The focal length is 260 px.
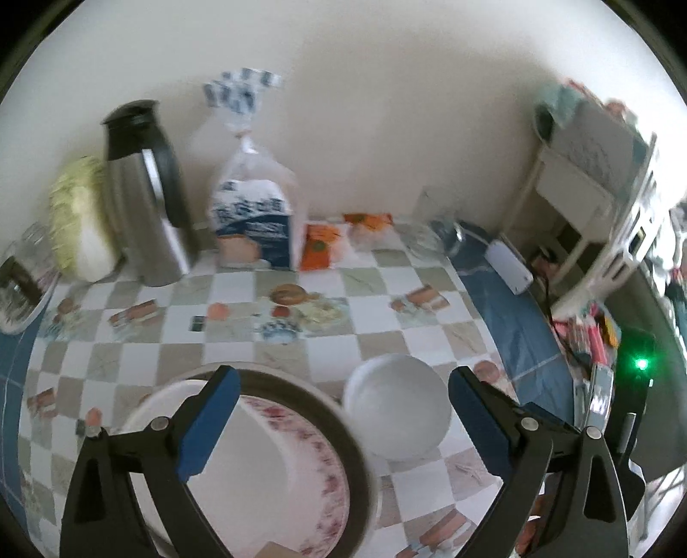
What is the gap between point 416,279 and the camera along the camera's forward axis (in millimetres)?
428

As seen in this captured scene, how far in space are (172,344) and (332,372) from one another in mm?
210

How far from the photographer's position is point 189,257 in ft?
1.195

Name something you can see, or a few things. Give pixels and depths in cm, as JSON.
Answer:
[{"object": "floral plate", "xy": [296, 464], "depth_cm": 20.3}]

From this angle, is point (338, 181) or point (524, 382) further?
point (338, 181)

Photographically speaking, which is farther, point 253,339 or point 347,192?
point 347,192

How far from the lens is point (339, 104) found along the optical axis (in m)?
0.348

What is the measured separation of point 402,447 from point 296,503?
0.118 meters

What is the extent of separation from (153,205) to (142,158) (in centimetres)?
6.8

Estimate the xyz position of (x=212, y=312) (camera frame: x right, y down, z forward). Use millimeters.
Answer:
(-178, 25, 330)

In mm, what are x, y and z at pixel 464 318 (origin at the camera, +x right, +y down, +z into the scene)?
(193, 38, 385)

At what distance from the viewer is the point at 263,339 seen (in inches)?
12.50

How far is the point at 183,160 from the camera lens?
353mm

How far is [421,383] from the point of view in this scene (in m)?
0.265

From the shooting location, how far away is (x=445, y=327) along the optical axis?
1.211ft

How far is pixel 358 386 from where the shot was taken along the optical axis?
0.253m

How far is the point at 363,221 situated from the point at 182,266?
1.021ft

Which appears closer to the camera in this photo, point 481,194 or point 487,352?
point 487,352
